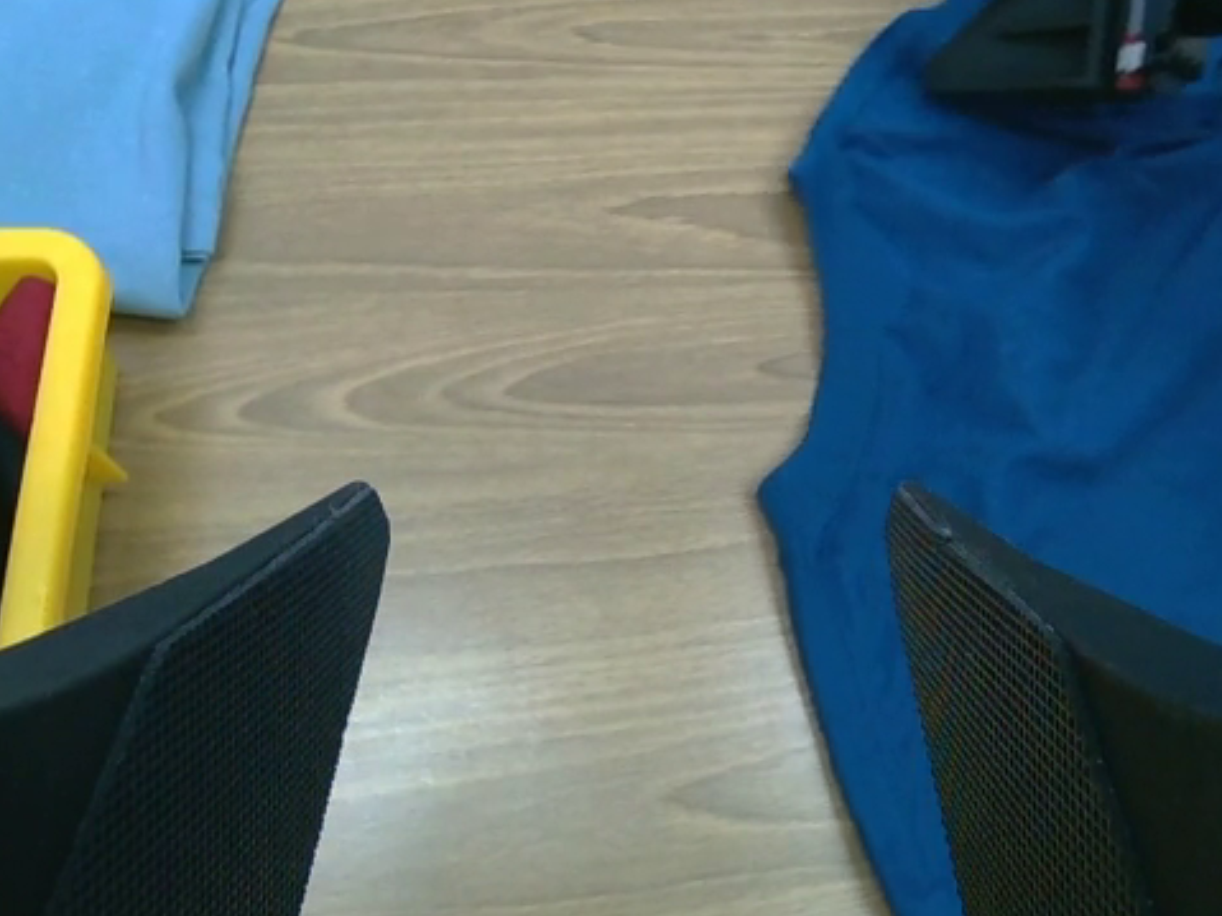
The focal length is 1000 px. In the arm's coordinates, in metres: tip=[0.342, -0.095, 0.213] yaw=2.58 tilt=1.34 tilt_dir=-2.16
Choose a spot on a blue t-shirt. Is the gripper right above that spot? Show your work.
Blue t-shirt: pixel (1167, 332)
Spot straight below the gripper: (563, 709)
Gap right in the image ~ 0.243 m
Gap up in the image ~ 0.155 m
Image right, in the arm's axes = (cos(yaw), sin(yaw)) = (cos(2.58), sin(2.58)) = (-0.846, 0.533)
Image up, in the arm's axes = (-sin(yaw), cos(yaw)) = (-0.533, -0.846)
Move = gap right * image right + gap up * image up = 0.243 * (-0.846, 0.533) + 0.155 * (-0.533, -0.846) = (-0.288, -0.002) m
New position = tip + move = (0.342, -0.095) + (-0.288, -0.002) = (0.054, -0.097) m
Length of the move = sqrt((-0.288)**2 + (-0.002)**2) = 0.288 m
Lined up (within 0.02 m)? 0.288 >= 0.02, so no
